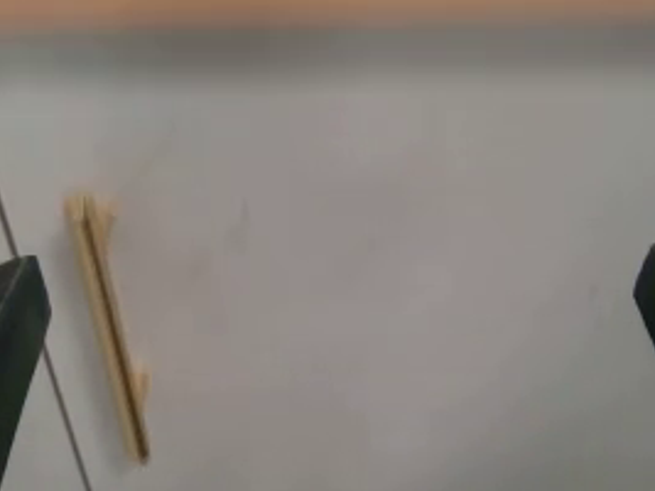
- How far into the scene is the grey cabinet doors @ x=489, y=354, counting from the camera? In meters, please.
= 0.366
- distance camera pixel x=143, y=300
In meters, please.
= 0.333
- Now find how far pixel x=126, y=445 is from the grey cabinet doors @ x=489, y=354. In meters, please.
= 0.188
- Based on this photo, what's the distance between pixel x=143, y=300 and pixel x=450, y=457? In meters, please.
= 0.189
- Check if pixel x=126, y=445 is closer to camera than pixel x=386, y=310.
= no
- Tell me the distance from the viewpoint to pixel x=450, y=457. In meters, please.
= 0.420
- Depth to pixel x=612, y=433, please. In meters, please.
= 0.411
